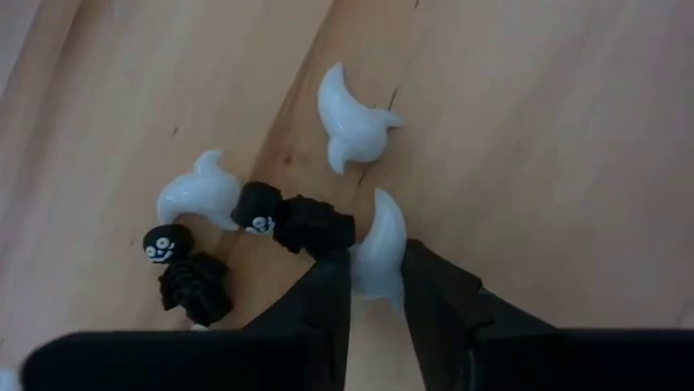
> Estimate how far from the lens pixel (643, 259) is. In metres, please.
0.100 meters
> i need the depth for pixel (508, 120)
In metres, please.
0.102 meters
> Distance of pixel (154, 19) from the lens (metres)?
0.111 meters
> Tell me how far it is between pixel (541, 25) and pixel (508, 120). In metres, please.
0.028 meters
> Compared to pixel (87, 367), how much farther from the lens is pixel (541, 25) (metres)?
0.065 meters
